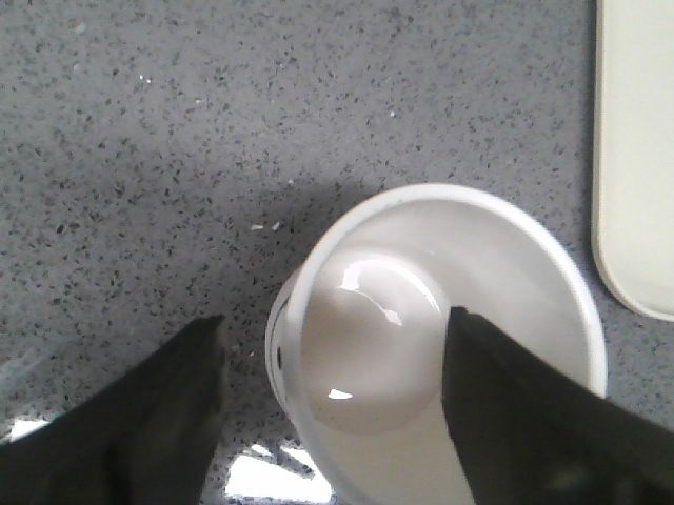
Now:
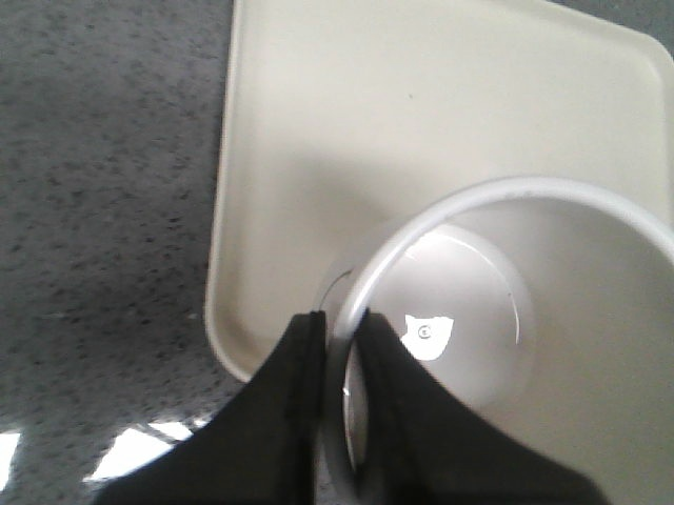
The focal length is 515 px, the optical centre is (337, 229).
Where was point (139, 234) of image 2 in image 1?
[534, 173]
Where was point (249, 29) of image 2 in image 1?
[611, 20]
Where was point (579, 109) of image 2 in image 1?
out of view
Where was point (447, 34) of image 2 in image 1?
out of view
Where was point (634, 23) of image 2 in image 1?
out of view
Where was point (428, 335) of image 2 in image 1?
out of view
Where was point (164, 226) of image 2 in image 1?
[551, 170]
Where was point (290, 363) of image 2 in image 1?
on the gripper
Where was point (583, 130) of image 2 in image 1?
out of view
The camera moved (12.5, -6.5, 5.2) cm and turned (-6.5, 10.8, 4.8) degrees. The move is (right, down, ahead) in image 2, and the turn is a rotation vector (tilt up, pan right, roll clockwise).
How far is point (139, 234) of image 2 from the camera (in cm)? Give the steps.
Match in image 1: (534, 173)
Lens distortion: small
With the camera's turn undone = (534, 173) rotated by (6.5, -10.8, -4.8) degrees = (424, 105)
Disparity in x = 424 - 139 = 285 px
Pixels from centre = 424 - 337 = 87 px
Depth = (focal length * move right - pixels from centre * move ahead) / disparity = (515 * 12.5 - 87 * 5.2) / 285 = (6437.5 - 452.4) / 285 = 5985.1 / 285 = 21.0 cm
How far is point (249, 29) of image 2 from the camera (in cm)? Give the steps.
Match in image 1: (611, 20)
Lens distortion: small
With the camera's turn undone = (611, 20) rotated by (6.5, -10.8, -4.8) degrees = (488, -51)
Disparity in x = 488 - 249 = 239 px
Pixels from centre = 488 - 337 = 151 px
Depth = (focal length * move right - pixels from centre * move ahead) / disparity = (515 * 12.5 - 151 * 5.2) / 239 = (6437.5 - 785.2) / 239 = 5652.3 / 239 = 23.6 cm
